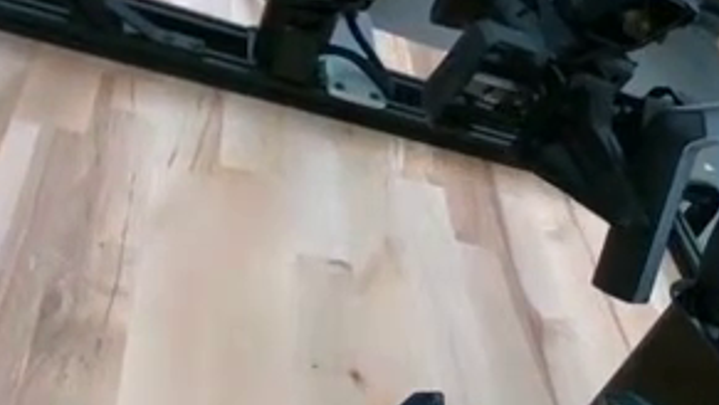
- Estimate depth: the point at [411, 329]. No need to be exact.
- 51 cm
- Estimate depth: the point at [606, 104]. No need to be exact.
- 38 cm
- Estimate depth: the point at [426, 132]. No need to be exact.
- 69 cm
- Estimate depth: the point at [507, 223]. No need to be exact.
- 65 cm
